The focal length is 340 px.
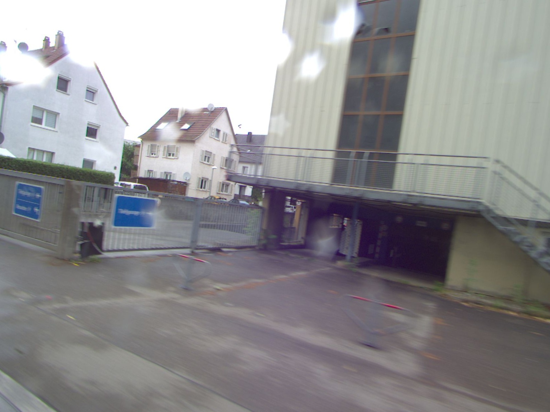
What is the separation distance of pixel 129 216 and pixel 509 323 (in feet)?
26.8

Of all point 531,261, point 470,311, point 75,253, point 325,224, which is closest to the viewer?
point 75,253

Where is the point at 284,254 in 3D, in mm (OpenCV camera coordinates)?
(348, 1710, 12240)

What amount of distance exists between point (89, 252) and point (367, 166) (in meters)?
7.60

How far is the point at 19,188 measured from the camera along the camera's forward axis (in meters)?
7.39

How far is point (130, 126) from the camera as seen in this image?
2990 centimetres

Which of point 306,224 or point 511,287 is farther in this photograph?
point 306,224

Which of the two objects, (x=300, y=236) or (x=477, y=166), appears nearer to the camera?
(x=477, y=166)

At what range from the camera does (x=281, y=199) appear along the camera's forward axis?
13483mm

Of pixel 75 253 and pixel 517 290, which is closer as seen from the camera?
pixel 75 253

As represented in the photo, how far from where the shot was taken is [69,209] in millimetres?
6297

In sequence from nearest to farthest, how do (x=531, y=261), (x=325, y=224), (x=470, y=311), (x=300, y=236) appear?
1. (x=470, y=311)
2. (x=531, y=261)
3. (x=300, y=236)
4. (x=325, y=224)

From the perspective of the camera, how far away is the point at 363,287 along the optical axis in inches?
328

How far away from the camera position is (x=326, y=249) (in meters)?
18.6

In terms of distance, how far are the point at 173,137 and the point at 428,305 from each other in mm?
33610

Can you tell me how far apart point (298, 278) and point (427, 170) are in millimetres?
5112

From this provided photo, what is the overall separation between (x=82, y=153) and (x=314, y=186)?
76.2 ft

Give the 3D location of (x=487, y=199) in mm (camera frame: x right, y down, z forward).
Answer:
(5716, -164, 9398)

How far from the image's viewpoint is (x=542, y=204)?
8.87 m

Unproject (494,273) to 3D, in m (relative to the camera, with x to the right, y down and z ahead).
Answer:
(5.85, 1.75, 9.31)

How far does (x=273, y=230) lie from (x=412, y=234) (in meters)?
15.2

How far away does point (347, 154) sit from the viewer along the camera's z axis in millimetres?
11350

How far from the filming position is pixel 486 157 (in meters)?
8.63
